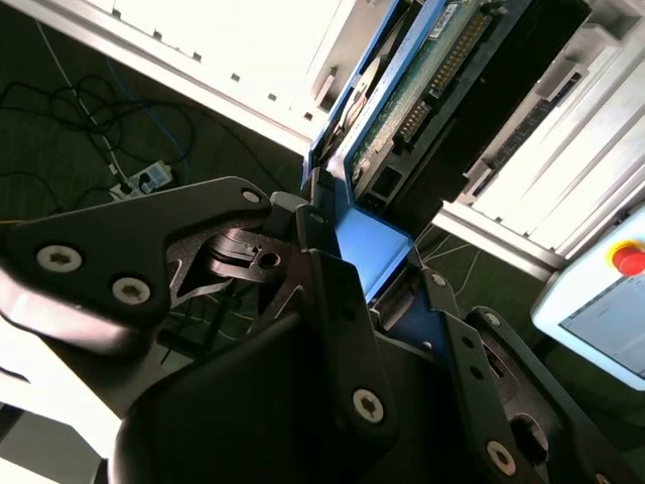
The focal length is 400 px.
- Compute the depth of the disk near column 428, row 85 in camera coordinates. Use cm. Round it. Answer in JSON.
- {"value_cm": 12}
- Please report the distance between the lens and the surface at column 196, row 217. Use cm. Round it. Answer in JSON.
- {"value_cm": 9}
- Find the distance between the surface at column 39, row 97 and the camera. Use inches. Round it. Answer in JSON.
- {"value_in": 48}
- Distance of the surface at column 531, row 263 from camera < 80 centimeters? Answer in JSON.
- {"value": true}
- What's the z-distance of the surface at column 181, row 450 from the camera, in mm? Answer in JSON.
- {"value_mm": 53}
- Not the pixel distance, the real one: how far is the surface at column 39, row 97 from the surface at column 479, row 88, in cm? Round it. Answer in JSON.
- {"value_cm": 151}
